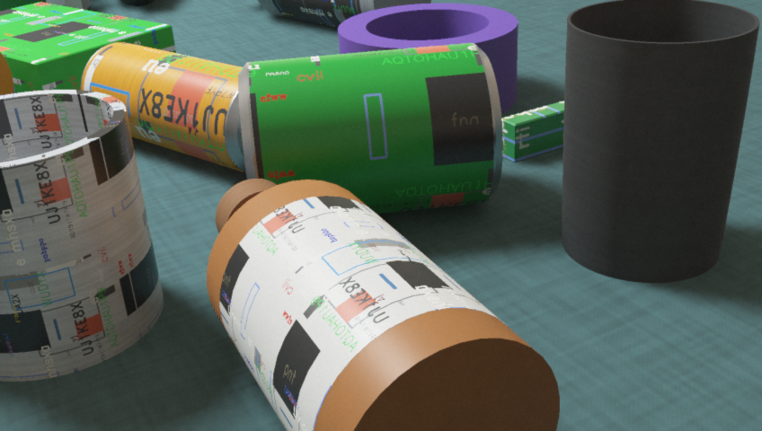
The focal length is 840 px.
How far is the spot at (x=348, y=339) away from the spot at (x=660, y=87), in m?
0.16
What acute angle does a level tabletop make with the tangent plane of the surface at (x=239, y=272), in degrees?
55
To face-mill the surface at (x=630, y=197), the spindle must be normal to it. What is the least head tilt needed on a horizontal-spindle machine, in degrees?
2
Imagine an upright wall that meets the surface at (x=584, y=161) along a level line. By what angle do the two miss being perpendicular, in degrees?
89
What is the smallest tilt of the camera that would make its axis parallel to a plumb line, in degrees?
63
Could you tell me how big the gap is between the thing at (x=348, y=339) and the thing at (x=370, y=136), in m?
0.02
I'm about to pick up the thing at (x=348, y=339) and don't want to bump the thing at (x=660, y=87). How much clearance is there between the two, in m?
0.09
